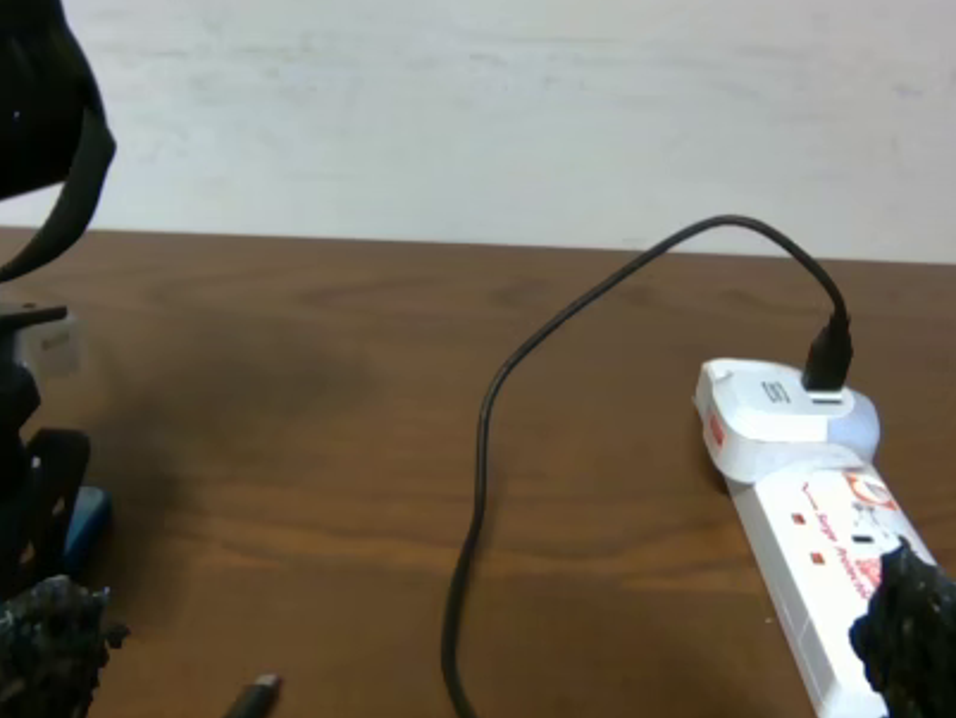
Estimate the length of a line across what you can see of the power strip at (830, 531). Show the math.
True size ≈ 6.1 cm
Edges: (759, 561), (898, 504)
Apparent size = √((898 - 759)² + (561 - 504)²) = 150 px
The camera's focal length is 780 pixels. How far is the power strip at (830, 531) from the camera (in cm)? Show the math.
Depth = focal length · true size / apparent size = 780 · 6.1 / 150 = 31.7 cm
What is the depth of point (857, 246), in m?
0.60
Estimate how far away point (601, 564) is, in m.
0.33
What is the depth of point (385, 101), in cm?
56.2
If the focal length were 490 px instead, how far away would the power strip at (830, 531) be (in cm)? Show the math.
Depth = focal length · true size / apparent size = 490 · 6.1 / 150 = 19.9 cm
